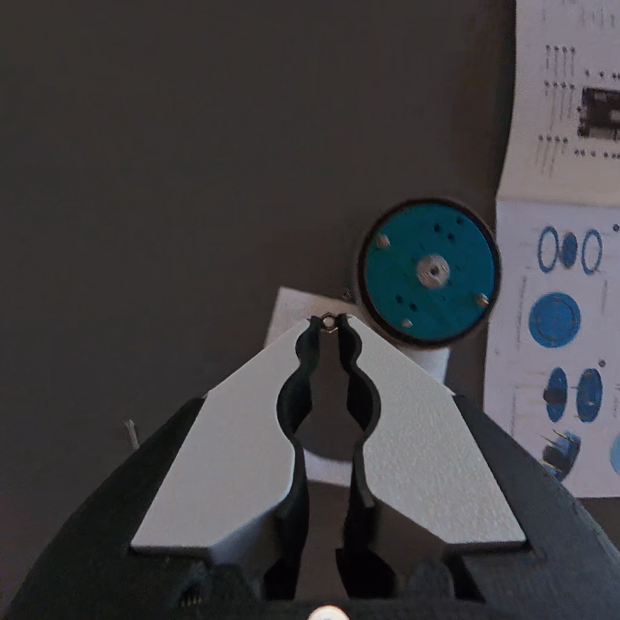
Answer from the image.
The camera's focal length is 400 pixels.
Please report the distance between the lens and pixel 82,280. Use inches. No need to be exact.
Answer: Pixel 82,280 sits about 10 inches away.
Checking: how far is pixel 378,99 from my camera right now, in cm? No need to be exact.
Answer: Looks like 27 centimeters.
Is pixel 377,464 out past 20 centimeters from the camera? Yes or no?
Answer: no
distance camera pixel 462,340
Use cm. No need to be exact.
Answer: Estimated at 24 centimeters.
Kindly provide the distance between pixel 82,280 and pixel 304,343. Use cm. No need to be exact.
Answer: Around 19 centimeters.
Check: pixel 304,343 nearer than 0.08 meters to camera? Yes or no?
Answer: no
